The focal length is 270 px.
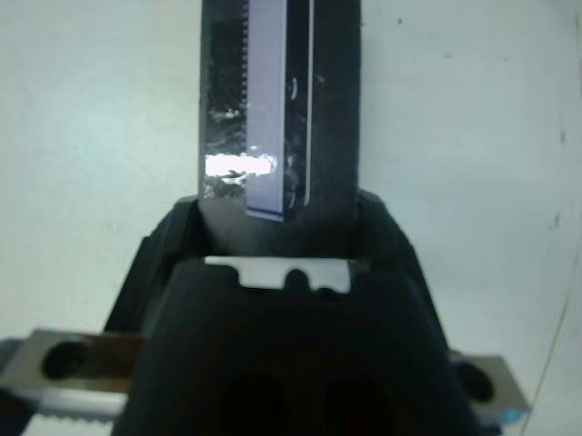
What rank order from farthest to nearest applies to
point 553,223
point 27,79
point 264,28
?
point 553,223
point 27,79
point 264,28

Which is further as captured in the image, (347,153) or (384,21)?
(384,21)

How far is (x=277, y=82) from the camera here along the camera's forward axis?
0.093 meters

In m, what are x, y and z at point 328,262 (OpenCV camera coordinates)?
(0.027, 0.023, 0.140)

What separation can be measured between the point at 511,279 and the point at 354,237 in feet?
0.421

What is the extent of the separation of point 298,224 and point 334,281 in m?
0.058

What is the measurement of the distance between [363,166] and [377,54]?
0.059 meters

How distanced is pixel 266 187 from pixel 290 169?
0.011 m

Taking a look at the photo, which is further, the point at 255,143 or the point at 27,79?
the point at 27,79

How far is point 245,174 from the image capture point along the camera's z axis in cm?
9.7

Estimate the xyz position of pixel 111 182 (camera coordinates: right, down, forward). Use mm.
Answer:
(-81, -18, 131)

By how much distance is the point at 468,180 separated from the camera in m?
0.149

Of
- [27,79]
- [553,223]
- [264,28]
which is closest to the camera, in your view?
[264,28]

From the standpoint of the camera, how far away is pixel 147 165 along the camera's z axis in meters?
0.133

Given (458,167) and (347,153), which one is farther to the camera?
(458,167)

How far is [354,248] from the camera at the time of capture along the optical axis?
96 mm

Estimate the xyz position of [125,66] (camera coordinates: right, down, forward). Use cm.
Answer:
(-7.4, -7.5, 13.0)

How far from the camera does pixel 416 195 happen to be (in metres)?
0.147

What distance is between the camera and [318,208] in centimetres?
9.6

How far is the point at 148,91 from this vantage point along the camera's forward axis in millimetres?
131

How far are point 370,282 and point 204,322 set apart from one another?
3.5cm

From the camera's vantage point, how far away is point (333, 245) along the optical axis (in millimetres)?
97

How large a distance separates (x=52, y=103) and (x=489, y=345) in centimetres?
27.1
